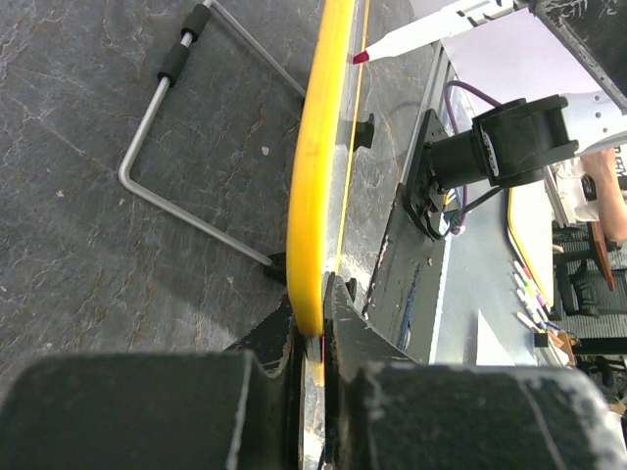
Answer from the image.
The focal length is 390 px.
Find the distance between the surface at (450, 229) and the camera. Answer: 19.5 in
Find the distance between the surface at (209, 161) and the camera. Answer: 9.2 in
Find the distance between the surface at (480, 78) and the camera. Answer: 28.3 in
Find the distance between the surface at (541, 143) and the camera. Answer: 15.1 in
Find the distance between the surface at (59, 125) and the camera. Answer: 6.8 in
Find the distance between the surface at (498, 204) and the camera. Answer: 29.0 in
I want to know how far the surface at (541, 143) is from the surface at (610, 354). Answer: 143.6 in
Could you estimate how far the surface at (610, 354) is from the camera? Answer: 122.8 in
